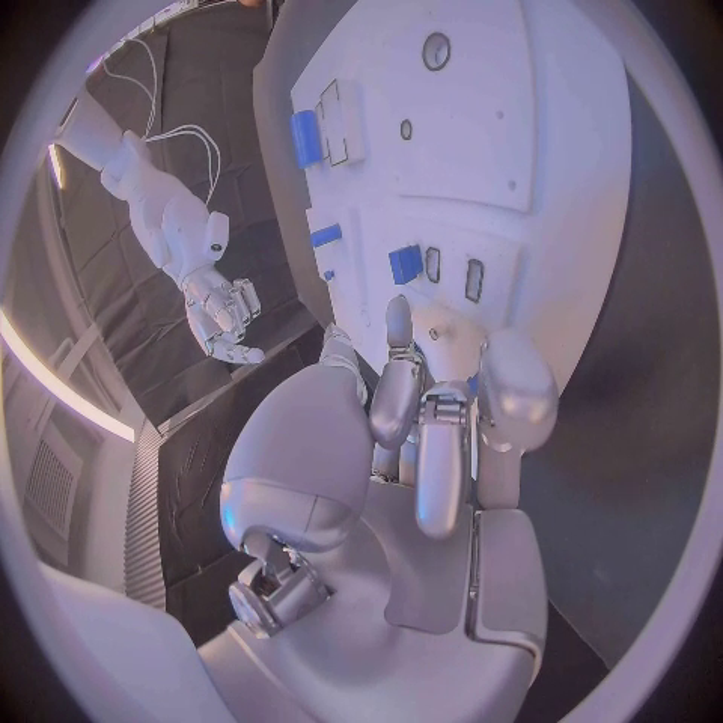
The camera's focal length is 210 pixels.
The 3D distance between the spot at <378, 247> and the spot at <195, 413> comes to 1.493 meters.
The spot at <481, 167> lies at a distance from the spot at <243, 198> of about 1.154 meters.
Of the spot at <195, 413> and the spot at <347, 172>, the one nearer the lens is the spot at <347, 172>.
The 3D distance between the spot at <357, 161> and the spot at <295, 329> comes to 1.372 meters.
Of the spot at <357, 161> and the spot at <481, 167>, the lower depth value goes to the spot at <481, 167>.
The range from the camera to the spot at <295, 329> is 1.448 meters.
